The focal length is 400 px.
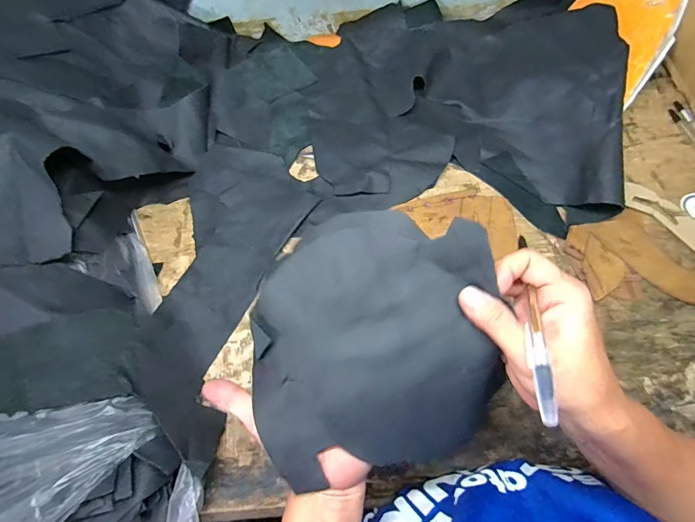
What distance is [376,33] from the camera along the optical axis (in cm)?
58.1

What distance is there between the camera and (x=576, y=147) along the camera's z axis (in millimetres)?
470

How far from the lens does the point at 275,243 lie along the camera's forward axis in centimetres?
49.8

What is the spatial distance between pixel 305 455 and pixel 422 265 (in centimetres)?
15.0

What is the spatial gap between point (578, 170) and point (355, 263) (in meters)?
0.35

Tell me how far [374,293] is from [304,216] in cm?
26.1

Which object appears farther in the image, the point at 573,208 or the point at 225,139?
the point at 225,139

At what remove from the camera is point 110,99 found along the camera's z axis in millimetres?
481

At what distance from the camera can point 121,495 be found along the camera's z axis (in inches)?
13.70

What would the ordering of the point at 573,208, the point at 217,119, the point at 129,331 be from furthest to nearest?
the point at 217,119, the point at 573,208, the point at 129,331

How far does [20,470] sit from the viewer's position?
33.1cm

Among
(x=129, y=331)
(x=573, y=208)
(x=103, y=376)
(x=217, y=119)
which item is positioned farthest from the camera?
(x=217, y=119)

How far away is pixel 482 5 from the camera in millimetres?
584

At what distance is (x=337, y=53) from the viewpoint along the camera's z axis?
58.5cm

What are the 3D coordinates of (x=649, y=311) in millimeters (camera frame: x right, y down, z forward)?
(342, 57, 439)

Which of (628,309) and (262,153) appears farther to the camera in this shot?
(262,153)

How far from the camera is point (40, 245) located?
391 mm

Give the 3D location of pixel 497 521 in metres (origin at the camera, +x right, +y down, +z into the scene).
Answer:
(0.107, 0.185, 0.279)

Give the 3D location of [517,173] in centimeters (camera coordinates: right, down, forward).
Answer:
(21.7, -11.2, 50.0)

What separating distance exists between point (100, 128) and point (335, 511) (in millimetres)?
458

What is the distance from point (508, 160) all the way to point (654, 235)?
0.632 feet

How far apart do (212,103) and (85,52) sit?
153 mm

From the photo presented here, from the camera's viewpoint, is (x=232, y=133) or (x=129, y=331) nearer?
(x=129, y=331)
